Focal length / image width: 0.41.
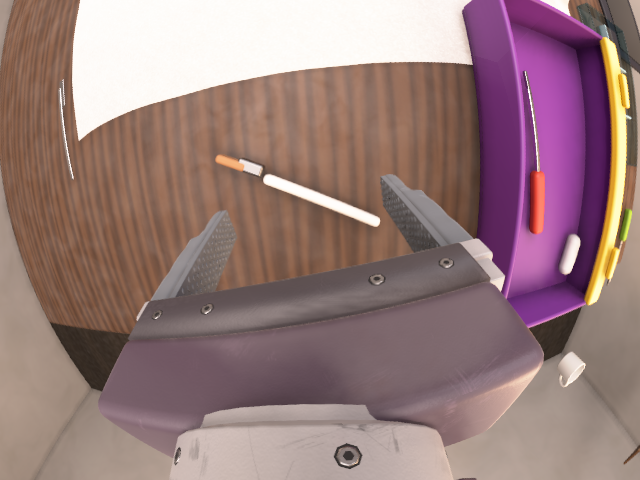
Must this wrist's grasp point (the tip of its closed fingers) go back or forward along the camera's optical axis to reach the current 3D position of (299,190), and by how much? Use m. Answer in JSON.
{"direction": "forward", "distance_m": 0.093}

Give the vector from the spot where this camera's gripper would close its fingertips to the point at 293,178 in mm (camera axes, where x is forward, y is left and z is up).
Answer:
(101, 19, 45)

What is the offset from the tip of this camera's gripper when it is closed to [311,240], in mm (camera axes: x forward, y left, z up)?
(127, 0, -24)

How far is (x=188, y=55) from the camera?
229mm

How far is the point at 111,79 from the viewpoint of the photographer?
0.227 m

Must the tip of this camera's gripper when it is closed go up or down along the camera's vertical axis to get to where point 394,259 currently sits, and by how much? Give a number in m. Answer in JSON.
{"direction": "down", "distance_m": 0.029}

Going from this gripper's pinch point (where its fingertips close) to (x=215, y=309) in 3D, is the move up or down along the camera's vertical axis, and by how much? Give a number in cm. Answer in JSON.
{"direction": "down", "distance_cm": 4.4}

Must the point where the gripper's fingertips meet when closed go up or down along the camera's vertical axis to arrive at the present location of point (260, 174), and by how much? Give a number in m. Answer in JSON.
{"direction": "up", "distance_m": 0.047}

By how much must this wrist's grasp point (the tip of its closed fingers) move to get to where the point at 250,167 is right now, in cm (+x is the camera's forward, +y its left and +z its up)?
(8.0, 6.3, 5.4)

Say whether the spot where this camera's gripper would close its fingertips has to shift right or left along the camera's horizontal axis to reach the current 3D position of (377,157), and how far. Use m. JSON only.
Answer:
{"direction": "right", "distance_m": 0.075}

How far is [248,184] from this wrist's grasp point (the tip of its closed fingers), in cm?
13.1

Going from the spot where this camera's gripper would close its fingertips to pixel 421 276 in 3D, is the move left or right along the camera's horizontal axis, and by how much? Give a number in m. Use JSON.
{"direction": "right", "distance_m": 0.038}

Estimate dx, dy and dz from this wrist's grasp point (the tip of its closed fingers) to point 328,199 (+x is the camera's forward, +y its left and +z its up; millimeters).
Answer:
(98, -20, 21)

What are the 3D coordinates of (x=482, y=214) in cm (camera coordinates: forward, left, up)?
(28.5, -20.4, 3.2)

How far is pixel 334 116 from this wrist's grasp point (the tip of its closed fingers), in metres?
0.138

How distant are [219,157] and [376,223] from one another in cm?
18.8

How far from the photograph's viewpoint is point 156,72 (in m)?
0.232

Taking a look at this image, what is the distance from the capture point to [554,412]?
102.2 centimetres
